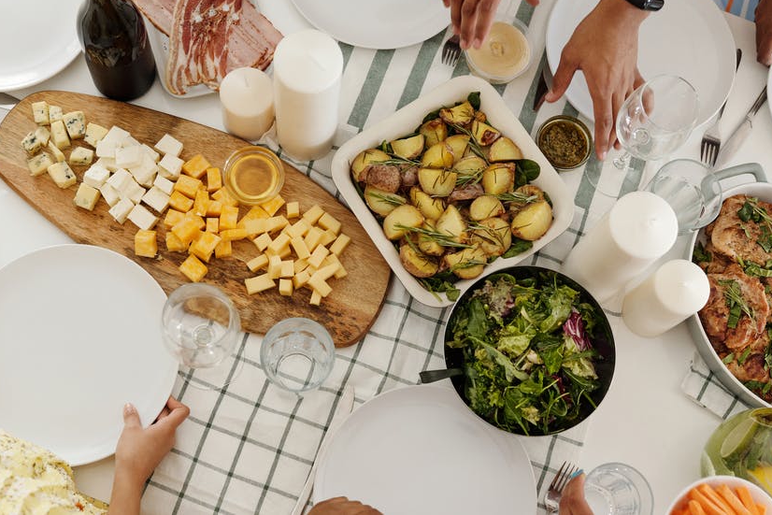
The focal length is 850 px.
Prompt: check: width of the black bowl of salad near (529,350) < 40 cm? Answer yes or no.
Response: yes

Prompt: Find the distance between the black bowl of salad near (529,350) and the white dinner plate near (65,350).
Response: 54.7 cm

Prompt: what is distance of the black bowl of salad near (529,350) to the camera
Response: 97.9 cm

